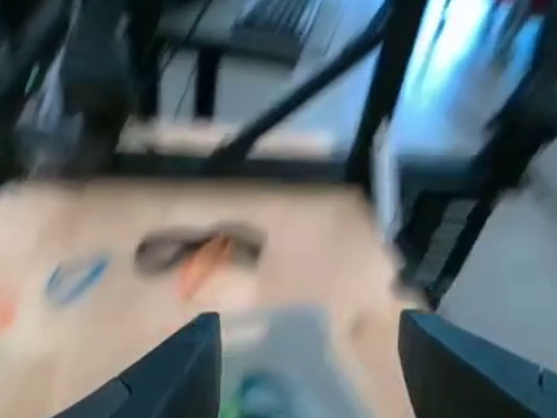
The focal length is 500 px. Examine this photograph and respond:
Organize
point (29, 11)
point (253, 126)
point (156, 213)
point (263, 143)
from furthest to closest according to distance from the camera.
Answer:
point (263, 143)
point (253, 126)
point (156, 213)
point (29, 11)

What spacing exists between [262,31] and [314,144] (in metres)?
0.348

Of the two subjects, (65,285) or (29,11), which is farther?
(65,285)

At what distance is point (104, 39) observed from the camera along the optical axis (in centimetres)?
56.0

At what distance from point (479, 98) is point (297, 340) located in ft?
10.875

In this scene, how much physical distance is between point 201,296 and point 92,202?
20.3cm

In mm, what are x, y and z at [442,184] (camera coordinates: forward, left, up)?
(756, -246, 36)

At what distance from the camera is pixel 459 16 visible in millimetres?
4331

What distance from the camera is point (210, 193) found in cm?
66.1

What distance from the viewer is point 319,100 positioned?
65.1 cm

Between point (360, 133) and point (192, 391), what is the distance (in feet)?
2.106

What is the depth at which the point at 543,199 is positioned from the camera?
256.0 cm

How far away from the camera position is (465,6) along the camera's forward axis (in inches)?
172.22

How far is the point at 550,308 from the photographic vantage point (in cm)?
185.7

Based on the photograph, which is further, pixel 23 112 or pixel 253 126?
pixel 253 126

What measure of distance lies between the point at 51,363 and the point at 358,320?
29.7 cm

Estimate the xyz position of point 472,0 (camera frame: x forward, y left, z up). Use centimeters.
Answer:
(436.2, -164.2, 176.4)

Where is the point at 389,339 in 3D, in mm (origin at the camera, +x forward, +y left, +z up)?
(498, -112, -132)

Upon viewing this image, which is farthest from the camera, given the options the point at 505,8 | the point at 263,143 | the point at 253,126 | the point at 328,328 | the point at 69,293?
the point at 505,8

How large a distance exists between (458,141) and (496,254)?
0.859m

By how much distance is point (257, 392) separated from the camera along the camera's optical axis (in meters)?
0.417

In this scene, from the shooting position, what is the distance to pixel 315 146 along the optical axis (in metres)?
0.802

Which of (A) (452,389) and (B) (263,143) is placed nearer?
(A) (452,389)
